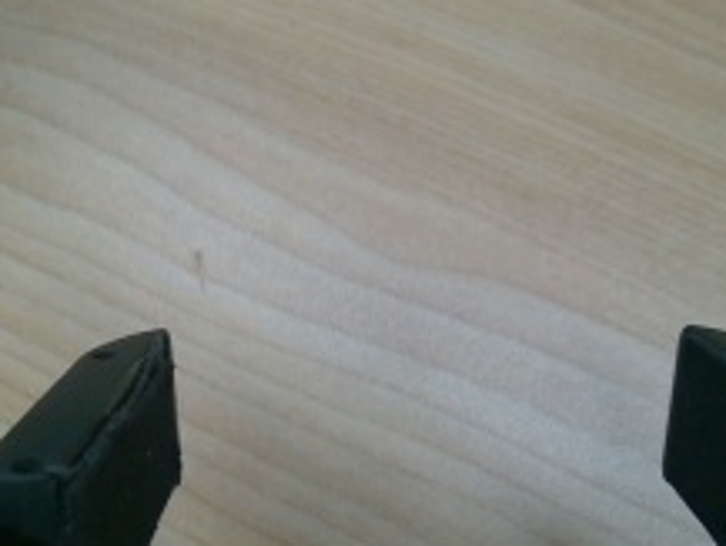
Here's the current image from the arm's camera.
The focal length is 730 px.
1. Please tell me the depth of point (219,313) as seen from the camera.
~0.144 m
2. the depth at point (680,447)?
~0.093 m
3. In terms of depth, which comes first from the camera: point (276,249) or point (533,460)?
Point (533,460)
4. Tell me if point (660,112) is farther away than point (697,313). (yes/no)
Yes
